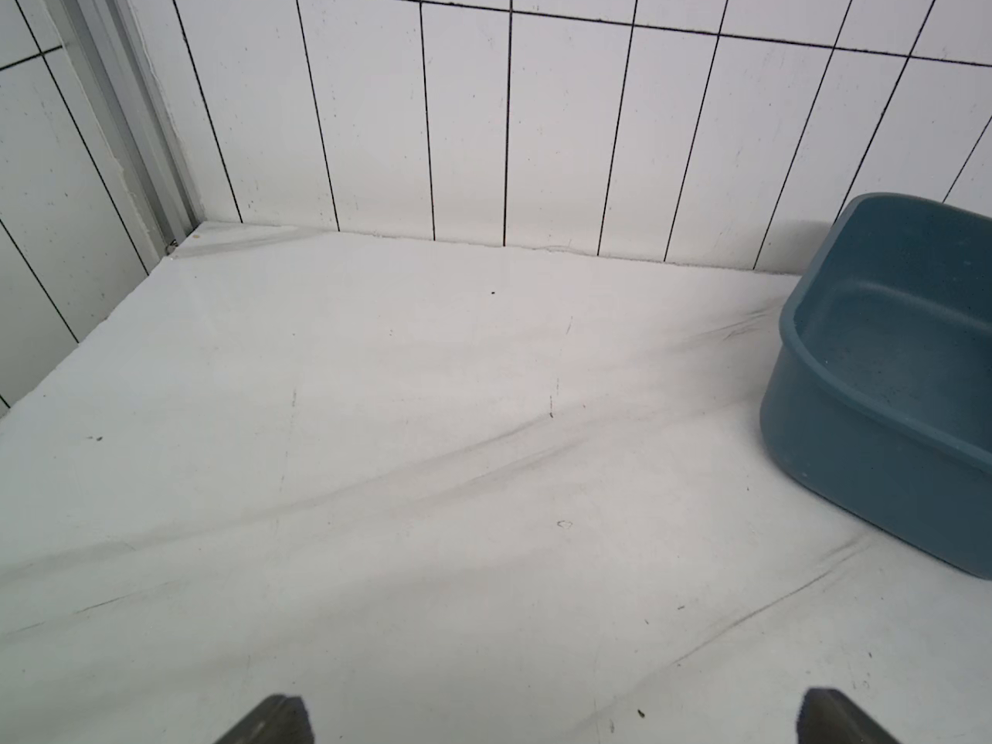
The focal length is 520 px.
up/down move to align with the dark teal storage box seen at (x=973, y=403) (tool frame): Down: 2 in.
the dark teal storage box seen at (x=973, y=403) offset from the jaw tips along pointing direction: 8 in.
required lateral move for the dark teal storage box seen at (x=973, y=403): Right.
